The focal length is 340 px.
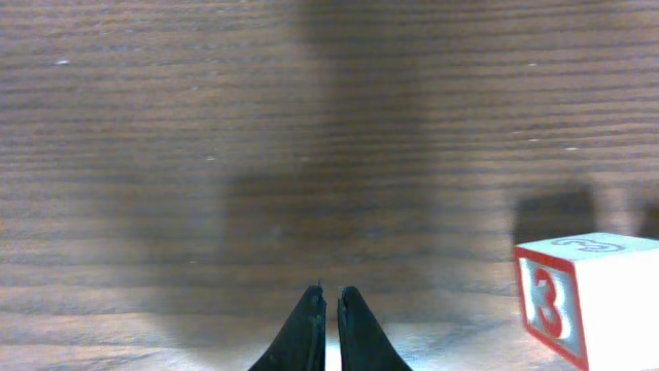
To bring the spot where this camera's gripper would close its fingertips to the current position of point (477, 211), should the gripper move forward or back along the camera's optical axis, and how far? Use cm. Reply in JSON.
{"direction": "forward", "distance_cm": 1.8}

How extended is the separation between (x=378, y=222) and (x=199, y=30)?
8.7cm

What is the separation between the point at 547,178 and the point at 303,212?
0.084 metres

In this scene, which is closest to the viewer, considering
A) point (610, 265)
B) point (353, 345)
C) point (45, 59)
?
point (353, 345)

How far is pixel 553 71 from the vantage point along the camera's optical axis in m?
0.114

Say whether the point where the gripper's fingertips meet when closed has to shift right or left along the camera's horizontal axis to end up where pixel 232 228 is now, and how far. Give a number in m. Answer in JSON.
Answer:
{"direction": "left", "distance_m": 0.032}

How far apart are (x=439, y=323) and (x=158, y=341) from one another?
0.093 meters

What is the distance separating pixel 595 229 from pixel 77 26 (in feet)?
0.615

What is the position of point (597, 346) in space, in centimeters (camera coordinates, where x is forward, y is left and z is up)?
(8.4, -6.7, -4.1)

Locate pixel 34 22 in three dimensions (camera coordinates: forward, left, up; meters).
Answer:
(0.109, 0.098, 0.054)

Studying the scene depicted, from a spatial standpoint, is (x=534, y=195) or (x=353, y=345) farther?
(x=534, y=195)

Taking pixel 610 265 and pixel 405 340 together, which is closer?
pixel 610 265

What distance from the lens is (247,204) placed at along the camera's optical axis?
0.110 m

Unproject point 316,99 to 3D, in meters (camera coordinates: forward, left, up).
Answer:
(0.111, 0.005, 0.029)

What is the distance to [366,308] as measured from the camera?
7.8cm

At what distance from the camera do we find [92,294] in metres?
0.108

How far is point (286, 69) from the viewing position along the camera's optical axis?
4.37 inches

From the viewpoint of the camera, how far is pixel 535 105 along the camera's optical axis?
0.114 metres

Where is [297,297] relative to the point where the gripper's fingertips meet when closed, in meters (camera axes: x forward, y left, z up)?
(0.015, 0.011, -0.003)

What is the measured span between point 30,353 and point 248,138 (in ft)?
0.324

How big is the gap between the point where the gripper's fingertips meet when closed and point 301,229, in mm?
27

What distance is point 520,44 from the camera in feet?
0.374

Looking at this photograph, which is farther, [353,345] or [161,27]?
[161,27]

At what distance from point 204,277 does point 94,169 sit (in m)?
0.051

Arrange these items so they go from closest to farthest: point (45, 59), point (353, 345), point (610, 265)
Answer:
point (353, 345) → point (610, 265) → point (45, 59)

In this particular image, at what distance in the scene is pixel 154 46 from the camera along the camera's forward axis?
11.0 centimetres

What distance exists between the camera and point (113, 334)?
0.108 m
